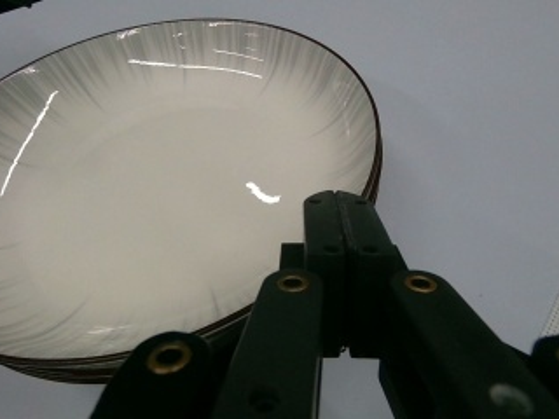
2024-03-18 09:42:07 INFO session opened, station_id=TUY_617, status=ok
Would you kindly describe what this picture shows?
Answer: A black gripper is at the edge of a stack of shiny off-white plates with dark rims, resting on a pale surface.
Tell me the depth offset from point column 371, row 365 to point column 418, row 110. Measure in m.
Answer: The gap is 0.087 meters.
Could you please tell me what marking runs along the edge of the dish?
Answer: A thin dark brown rim line
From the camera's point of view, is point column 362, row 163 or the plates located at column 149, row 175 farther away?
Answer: The plates located at column 149, row 175, it's more distant.
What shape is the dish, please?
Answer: Round
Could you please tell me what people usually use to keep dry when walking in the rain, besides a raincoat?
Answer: An umbrella
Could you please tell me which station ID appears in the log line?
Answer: The station ID is TUY_617.
